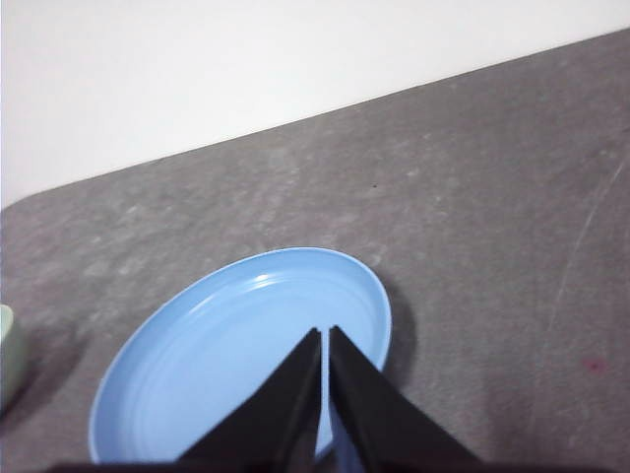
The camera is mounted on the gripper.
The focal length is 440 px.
In this wrist-cam shot, should you move up or down to point straight at the blue plate at (218, 356)?
Answer: Down
Along the line the hand is pointing, how far ahead of the fingertips does the blue plate at (218, 356) lie? A rough figure will do.
Answer: 163 millimeters
Relative to my gripper, is the blue plate at (218, 356) on the left or the right?
Answer: Left
How much should the hand move in the plane at right angles to the fingers to point right at the green bowl at (6, 358)? A rough figure will do.
Answer: 242 millimeters left, 138 millimeters down
